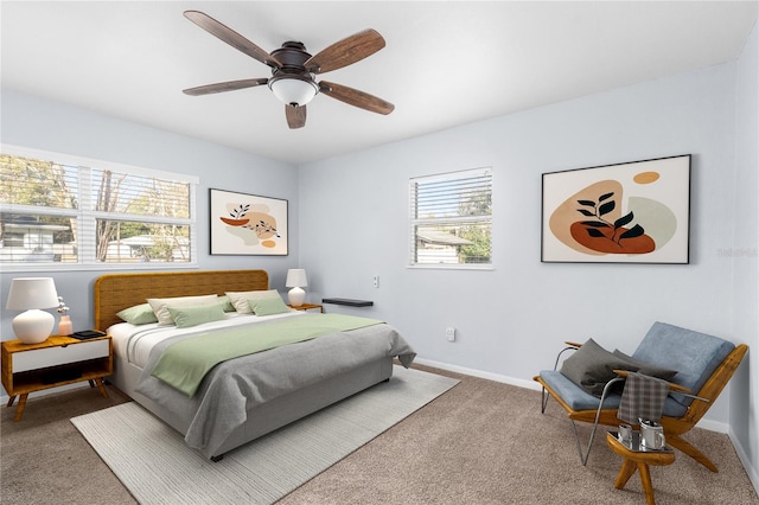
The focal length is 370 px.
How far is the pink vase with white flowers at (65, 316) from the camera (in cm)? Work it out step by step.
Opposite edges: (61, 297), (62, 335)
Physical size ≈ 34.2 cm
Size in pixels = √((62 − 61)² + (335 − 297)²) = 38 px
Depth = focal length × physical size ÷ size in pixels = 370 × 34.2 ÷ 38 = 333.0 cm
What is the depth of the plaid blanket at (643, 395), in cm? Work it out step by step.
Opposite edges: (647, 375), (632, 425)
Physical size ≈ 28.5 cm
Size in pixels = √((647 − 632)² + (425 − 375)²) = 52 px
Depth = focal length × physical size ÷ size in pixels = 370 × 28.5 ÷ 52 = 202.8 cm
